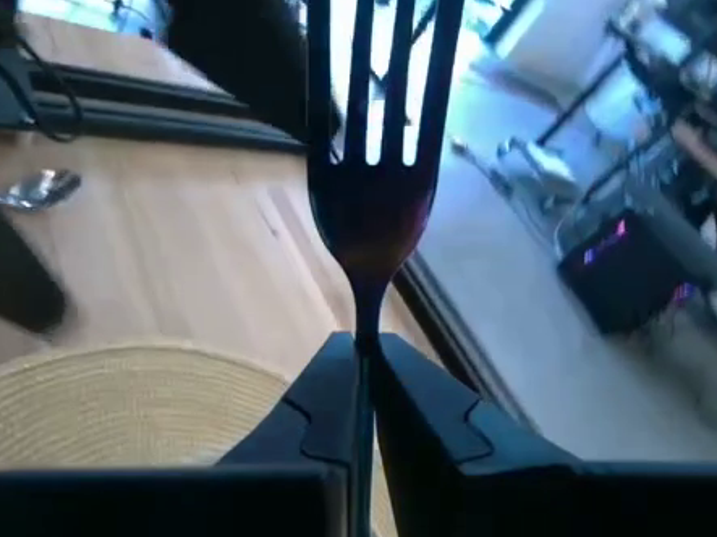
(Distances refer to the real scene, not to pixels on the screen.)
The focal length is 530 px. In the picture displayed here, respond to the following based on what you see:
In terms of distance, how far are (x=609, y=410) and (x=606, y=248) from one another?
89.1 cm

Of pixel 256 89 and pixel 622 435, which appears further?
pixel 622 435

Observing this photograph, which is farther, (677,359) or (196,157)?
(677,359)

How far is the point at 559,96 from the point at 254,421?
491.6 cm

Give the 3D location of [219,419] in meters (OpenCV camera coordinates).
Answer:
(-0.091, 0.098, 0.337)

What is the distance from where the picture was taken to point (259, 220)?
0.487 meters

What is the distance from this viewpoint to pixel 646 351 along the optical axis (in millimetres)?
2869

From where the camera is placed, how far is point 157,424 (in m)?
0.311

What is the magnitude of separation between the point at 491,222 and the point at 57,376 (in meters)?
2.771

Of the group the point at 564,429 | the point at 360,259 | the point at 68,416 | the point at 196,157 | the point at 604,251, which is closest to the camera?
the point at 360,259

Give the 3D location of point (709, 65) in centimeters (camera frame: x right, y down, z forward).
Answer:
(179.8, -104.5, 280.6)

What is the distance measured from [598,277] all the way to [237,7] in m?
3.003

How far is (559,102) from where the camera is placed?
4641 millimetres

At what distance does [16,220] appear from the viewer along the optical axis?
346 millimetres

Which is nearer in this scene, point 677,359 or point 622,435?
point 622,435

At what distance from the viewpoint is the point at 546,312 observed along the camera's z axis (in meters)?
2.575

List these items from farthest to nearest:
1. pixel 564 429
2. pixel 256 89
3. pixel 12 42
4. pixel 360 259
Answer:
pixel 564 429
pixel 12 42
pixel 256 89
pixel 360 259

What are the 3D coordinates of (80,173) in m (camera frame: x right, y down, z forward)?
(-0.222, -0.075, 0.402)

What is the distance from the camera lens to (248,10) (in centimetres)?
12.8

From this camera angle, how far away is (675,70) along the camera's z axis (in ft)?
9.354

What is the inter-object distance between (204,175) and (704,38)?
315.4 centimetres

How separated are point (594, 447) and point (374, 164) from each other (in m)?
2.329

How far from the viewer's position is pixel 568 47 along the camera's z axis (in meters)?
4.377
